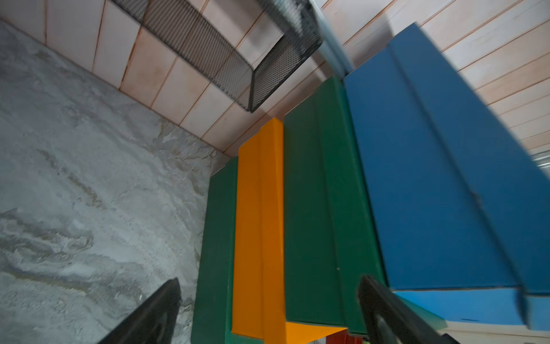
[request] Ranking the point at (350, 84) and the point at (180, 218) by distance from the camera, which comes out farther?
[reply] the point at (180, 218)
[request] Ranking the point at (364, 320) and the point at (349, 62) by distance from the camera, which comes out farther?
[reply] the point at (349, 62)
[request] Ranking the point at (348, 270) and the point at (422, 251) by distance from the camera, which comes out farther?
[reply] the point at (348, 270)
